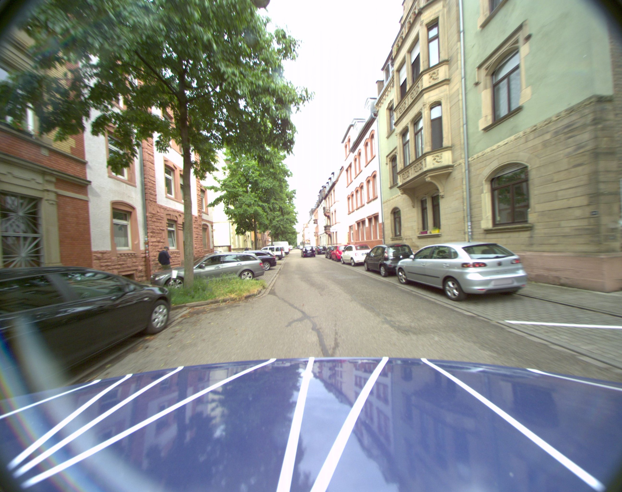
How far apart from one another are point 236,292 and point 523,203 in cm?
1127

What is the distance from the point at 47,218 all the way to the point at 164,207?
20.7 feet

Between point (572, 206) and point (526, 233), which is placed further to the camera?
point (526, 233)

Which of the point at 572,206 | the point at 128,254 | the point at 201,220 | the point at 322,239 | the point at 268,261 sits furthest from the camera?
the point at 322,239

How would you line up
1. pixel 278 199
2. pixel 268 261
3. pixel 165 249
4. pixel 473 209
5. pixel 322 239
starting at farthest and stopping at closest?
pixel 322 239 > pixel 278 199 > pixel 268 261 > pixel 165 249 > pixel 473 209

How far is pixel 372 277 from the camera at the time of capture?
10400 millimetres

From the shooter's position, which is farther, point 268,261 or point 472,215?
point 268,261

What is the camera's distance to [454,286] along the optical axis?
534 cm

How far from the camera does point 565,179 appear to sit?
566cm

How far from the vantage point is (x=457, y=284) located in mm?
5250

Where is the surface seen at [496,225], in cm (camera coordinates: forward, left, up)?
(791, -668, 84)

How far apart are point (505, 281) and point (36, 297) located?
7977 mm

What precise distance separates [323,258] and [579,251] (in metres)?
20.8

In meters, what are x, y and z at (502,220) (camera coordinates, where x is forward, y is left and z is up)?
(8.39, -7.33, 1.07)

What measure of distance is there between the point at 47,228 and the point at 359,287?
10.7 metres

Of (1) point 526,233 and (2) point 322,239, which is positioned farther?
(2) point 322,239

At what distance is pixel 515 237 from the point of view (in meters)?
7.00

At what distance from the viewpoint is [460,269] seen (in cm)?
518

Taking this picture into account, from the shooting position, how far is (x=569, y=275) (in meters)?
5.63

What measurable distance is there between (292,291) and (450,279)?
5266 mm

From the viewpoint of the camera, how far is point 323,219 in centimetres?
5089

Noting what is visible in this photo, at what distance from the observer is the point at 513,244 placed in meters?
7.11

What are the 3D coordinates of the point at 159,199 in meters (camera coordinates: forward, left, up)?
(12.72, 8.90, 2.83)
